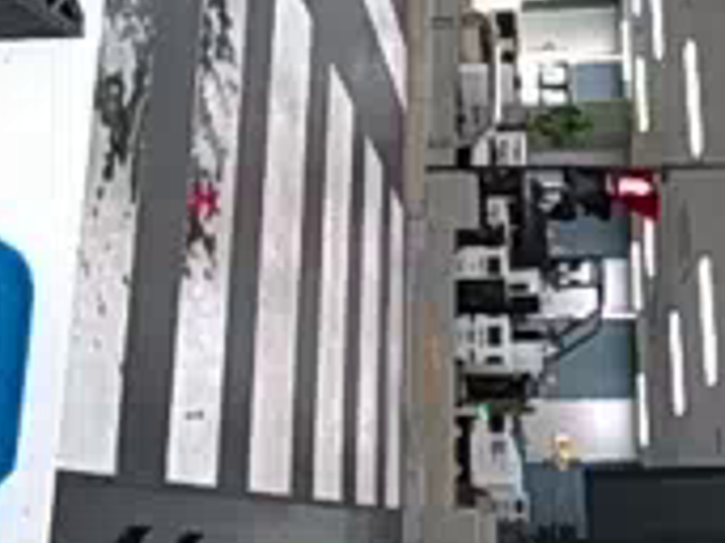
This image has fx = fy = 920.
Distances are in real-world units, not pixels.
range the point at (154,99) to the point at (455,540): 5.17 m
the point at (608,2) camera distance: 8.81 m
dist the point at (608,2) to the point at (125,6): 7.21 m
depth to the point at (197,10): 3.05 m
